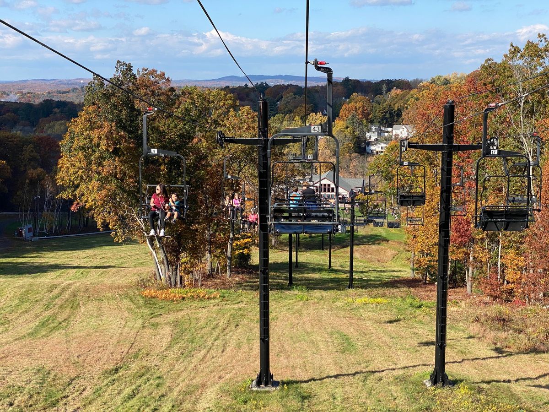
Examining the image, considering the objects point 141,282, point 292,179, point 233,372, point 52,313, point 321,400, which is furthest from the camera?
point 292,179

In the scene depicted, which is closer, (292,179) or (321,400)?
(321,400)

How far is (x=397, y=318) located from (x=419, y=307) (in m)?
3.06

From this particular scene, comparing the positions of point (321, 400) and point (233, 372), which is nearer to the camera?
point (321, 400)

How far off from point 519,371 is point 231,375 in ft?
31.5

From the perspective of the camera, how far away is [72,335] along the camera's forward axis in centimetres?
2317

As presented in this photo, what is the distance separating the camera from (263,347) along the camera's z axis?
15039 millimetres

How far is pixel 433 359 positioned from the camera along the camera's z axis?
18.6 metres

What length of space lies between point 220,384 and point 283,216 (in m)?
6.11

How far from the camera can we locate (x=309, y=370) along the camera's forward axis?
17.8 m

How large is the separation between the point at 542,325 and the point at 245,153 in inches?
920

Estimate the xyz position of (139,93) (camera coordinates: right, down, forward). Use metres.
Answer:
(-8.50, -7.09, 32.66)

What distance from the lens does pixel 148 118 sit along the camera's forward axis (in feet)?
99.5

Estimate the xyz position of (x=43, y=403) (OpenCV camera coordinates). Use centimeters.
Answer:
(-679, 579, 1524)

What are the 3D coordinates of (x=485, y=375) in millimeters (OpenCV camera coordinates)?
(6809, 5467, 16750)

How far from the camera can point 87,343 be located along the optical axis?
71.1 feet

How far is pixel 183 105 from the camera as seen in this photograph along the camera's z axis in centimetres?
3120

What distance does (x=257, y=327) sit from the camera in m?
23.8

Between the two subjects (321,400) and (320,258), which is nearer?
(321,400)

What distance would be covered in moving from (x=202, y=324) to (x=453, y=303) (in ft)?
50.7

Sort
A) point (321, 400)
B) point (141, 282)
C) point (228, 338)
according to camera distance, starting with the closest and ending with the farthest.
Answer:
point (321, 400), point (228, 338), point (141, 282)

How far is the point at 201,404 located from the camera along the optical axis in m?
15.1

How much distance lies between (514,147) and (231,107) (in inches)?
903
